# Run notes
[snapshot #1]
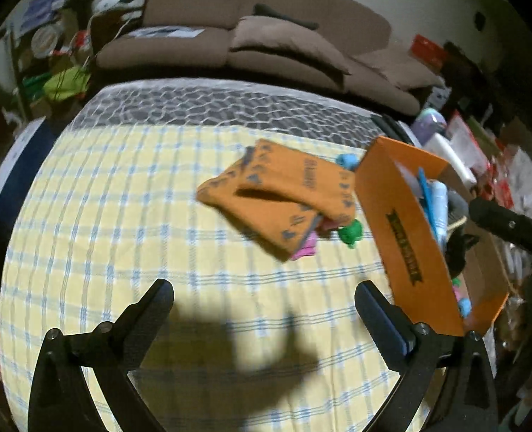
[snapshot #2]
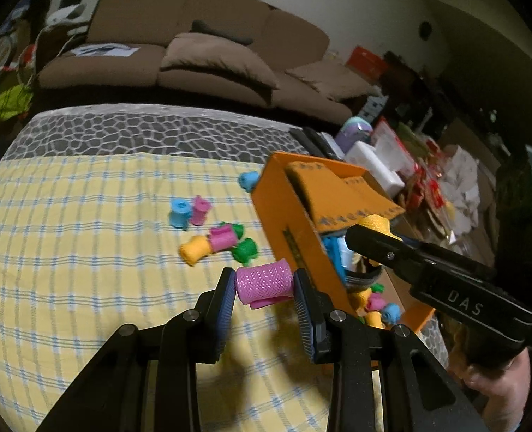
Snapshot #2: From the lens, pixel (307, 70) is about 121.8cm away.
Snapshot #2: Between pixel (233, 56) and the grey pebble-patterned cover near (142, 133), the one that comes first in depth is the grey pebble-patterned cover near (142, 133).
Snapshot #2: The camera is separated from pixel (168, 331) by 6.3cm.
